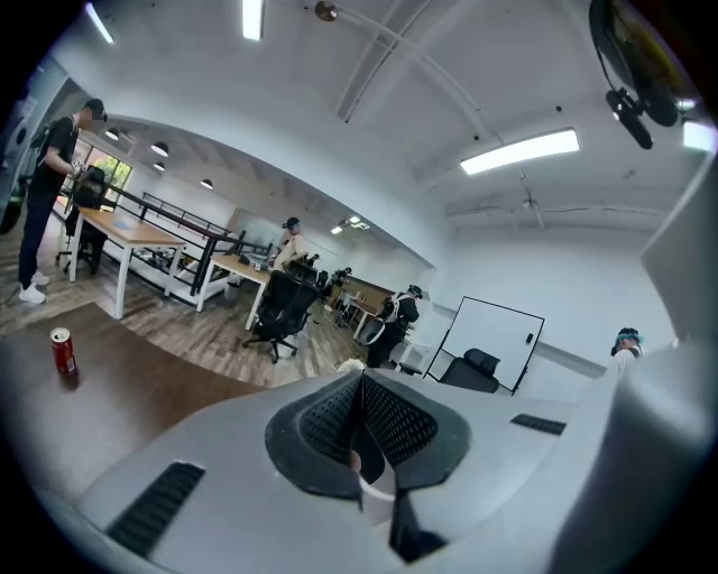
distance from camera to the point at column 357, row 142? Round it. 7 ft.
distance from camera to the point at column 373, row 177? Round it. 7 ft.
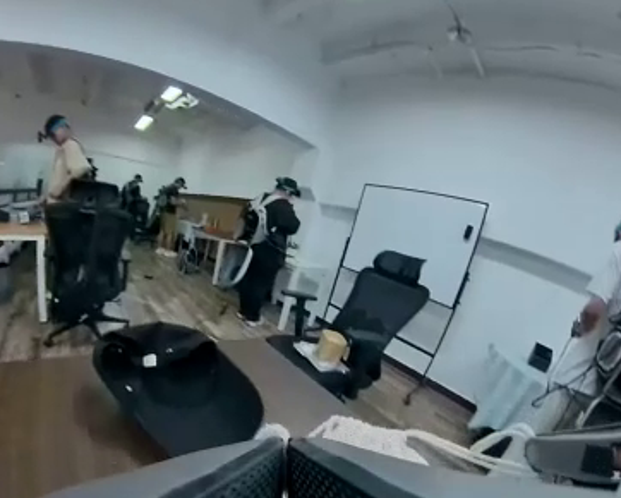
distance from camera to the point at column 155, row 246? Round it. 16 ft.
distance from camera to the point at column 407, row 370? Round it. 8 ft.
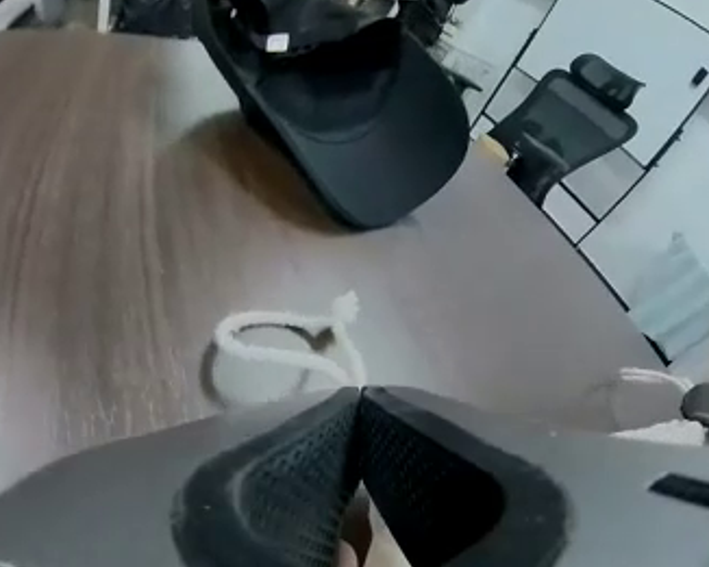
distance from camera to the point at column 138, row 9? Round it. 3 ft.
